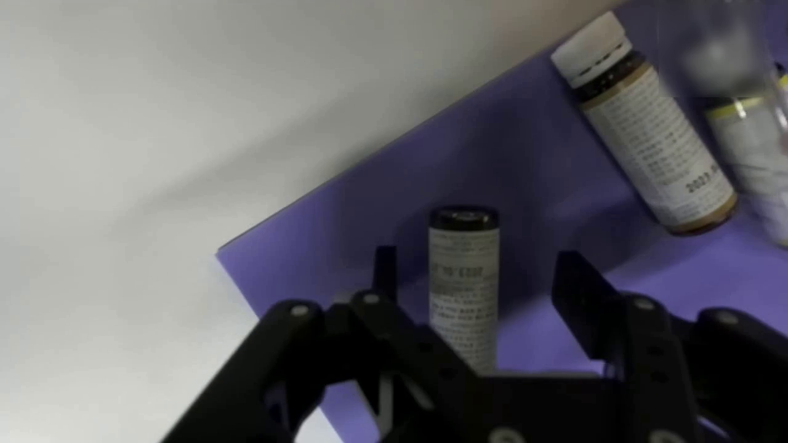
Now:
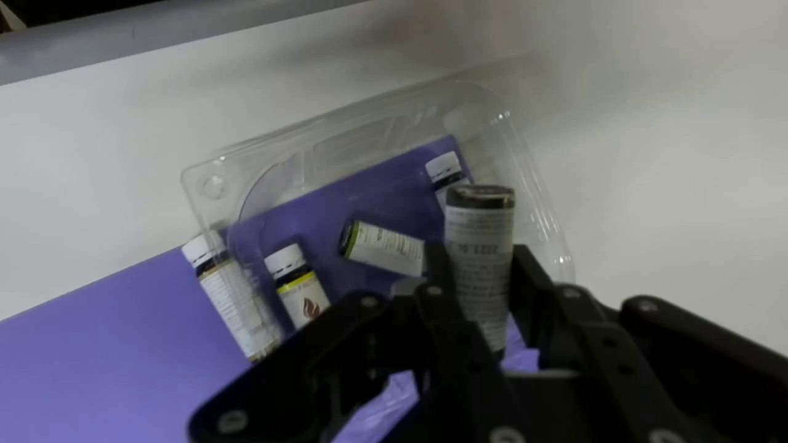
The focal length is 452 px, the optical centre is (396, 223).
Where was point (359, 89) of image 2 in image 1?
out of view
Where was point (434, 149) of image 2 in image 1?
out of view
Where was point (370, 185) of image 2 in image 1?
out of view
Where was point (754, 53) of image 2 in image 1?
out of view
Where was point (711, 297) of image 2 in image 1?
out of view
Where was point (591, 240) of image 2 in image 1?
out of view
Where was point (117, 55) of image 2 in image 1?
out of view
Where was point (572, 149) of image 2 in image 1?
out of view
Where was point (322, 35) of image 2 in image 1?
out of view
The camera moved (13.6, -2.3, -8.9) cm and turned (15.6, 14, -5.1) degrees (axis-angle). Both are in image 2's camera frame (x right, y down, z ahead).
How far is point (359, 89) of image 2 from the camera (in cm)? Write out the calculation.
In image 1: out of view, so can't triangulate
Depth ~ 30.7 cm
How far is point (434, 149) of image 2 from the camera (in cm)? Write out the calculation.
In image 1: out of view, so can't triangulate
Depth ~ 31.6 cm
